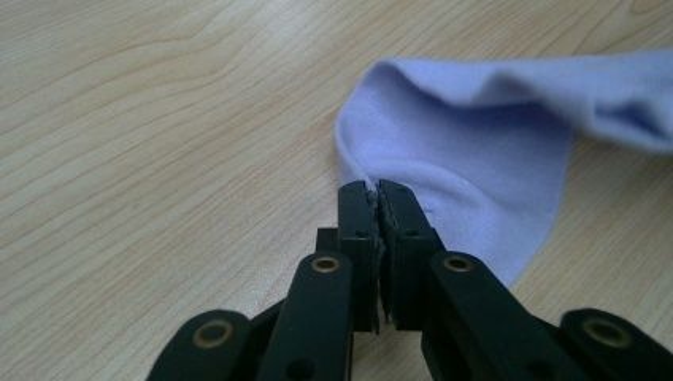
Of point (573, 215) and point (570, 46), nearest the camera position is point (573, 215).
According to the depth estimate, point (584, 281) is 108 mm from the camera.
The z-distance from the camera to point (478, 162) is 106 mm.
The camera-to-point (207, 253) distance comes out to 110 mm.
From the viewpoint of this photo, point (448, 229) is 95 mm away.
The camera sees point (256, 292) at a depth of 105 mm.
